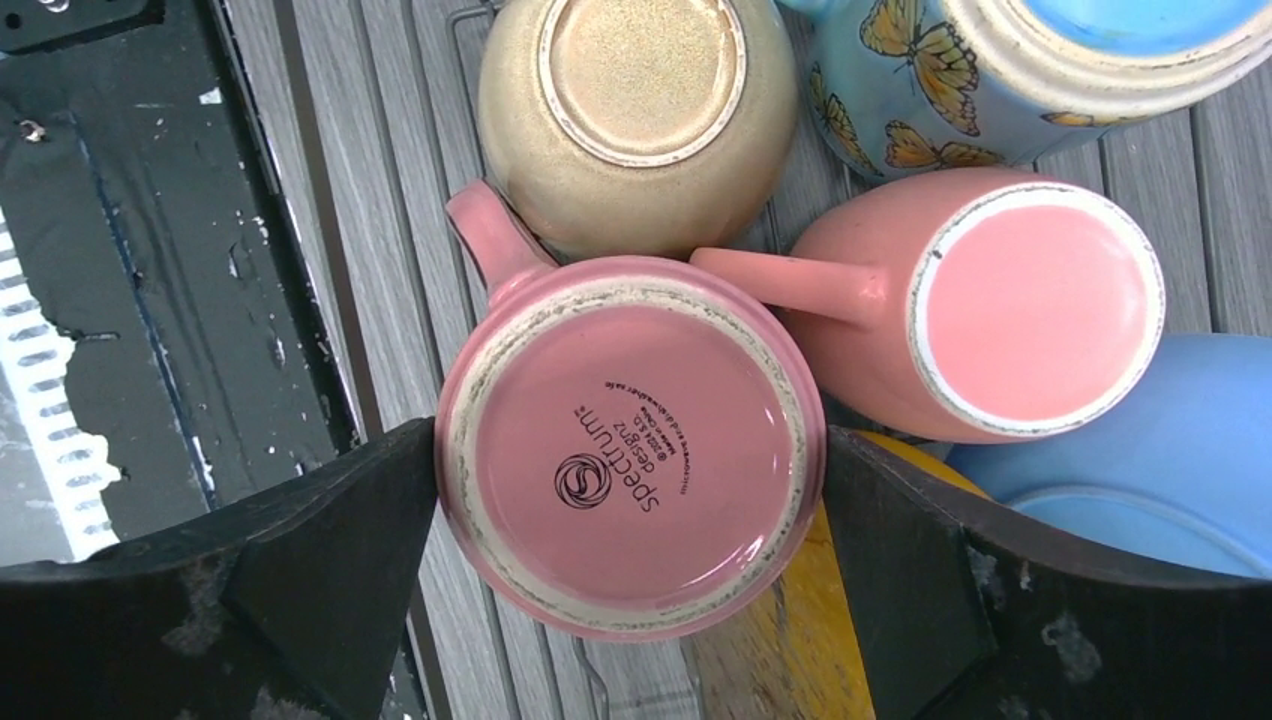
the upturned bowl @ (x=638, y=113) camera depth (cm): 18.2
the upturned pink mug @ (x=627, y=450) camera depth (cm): 13.5
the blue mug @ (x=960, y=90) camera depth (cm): 15.0
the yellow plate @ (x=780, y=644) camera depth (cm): 20.4
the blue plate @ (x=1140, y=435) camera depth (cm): 16.4
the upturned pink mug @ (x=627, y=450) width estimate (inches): 3.2
